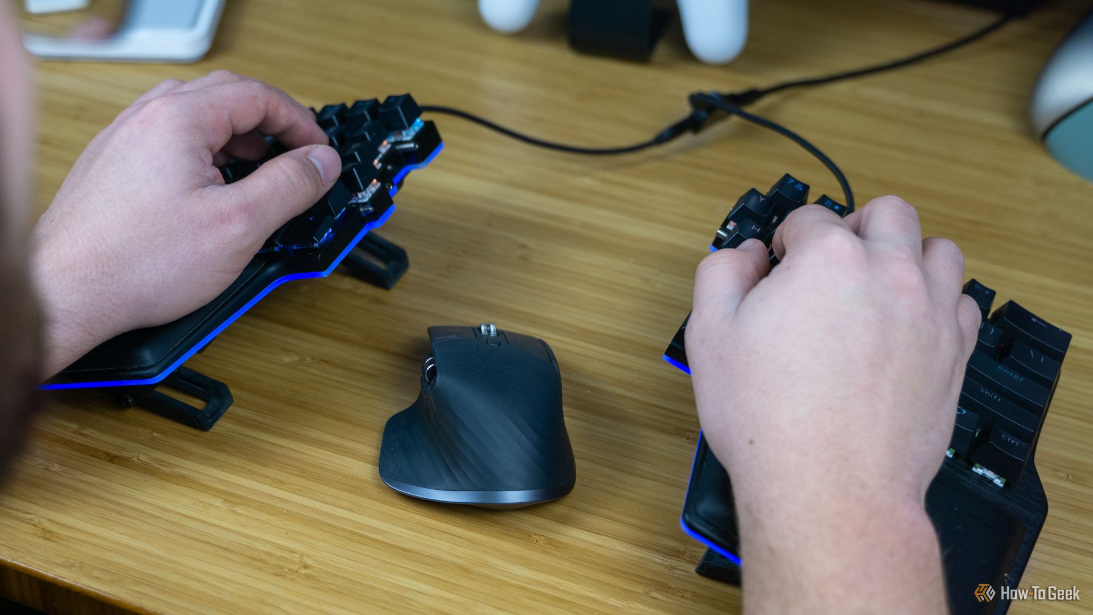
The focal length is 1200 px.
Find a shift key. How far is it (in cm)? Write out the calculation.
Pixel: (1007, 383)
Opposite edges: (969, 360), (1046, 405)
Apparent size = sqrt((1046 - 969)^2 + (405 - 360)^2) = 89 px
True size ≈ 4.4 cm
Distance from the camera = focal length * true size / apparent size = 1200 * 4.4 / 89 = 59.3 cm
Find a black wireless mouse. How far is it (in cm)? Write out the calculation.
Pixel: (482, 422)
Opposite edges: (414, 495), (550, 350)
Apparent size = sqrt((550 - 414)^2 + (495 - 350)^2) = 199 px
True size ≈ 9.5 cm
Distance from the camera = focal length * true size / apparent size = 1200 * 9.5 / 199 = 57.3 cm
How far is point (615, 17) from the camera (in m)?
0.850
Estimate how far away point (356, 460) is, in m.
0.597
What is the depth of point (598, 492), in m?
0.593
